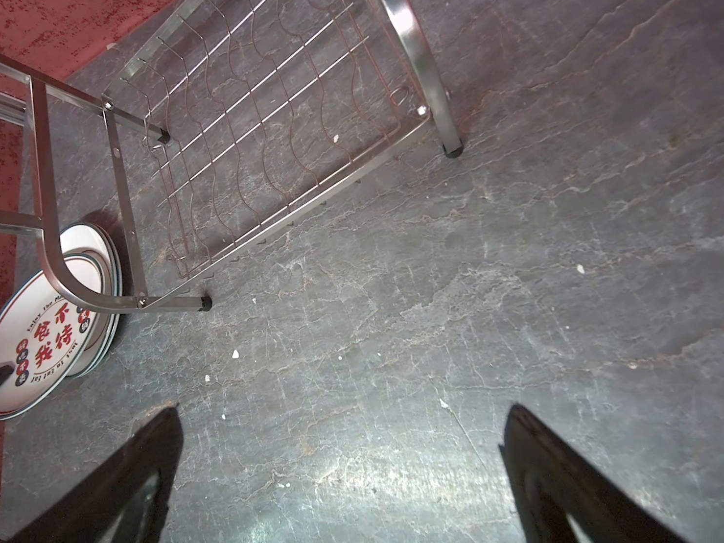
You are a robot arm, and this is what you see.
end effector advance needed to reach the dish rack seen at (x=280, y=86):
34.9 cm
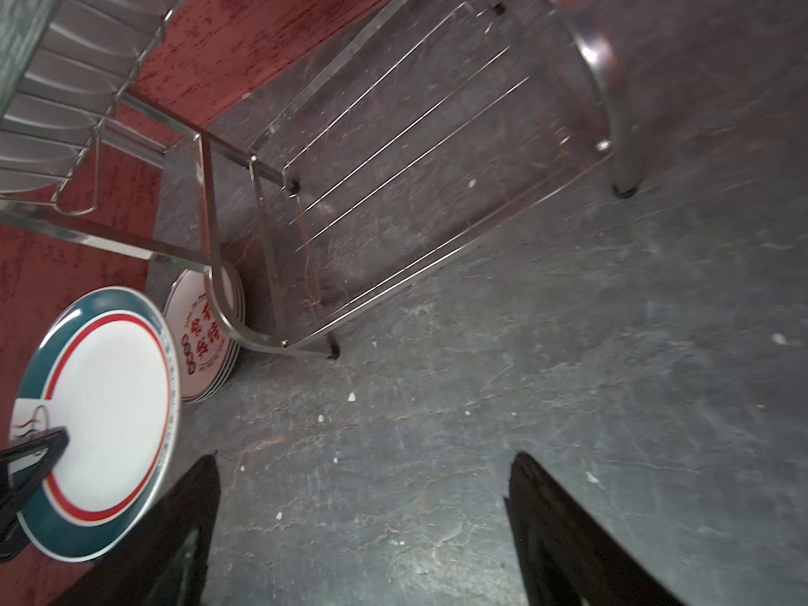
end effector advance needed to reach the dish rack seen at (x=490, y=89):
35.2 cm
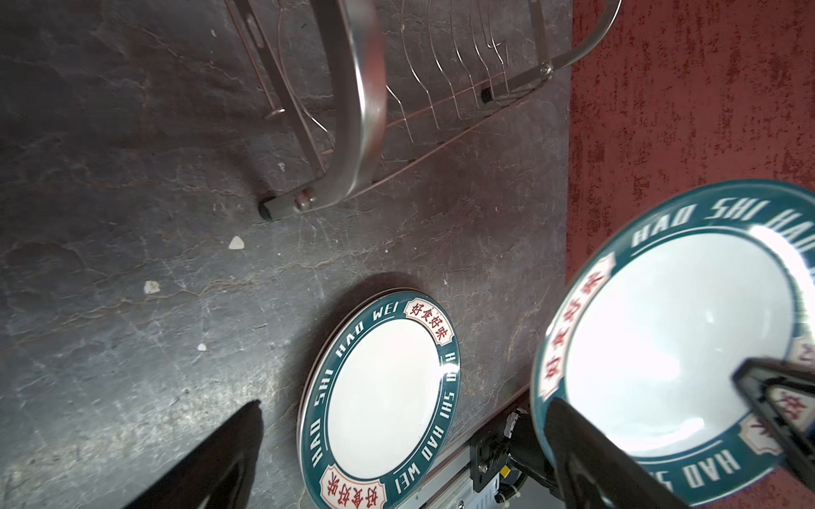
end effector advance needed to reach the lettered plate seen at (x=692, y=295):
7.1 cm
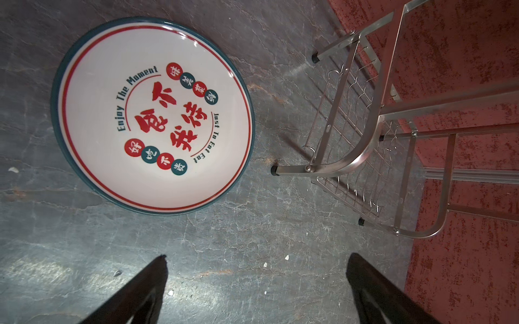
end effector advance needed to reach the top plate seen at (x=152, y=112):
14.3 cm
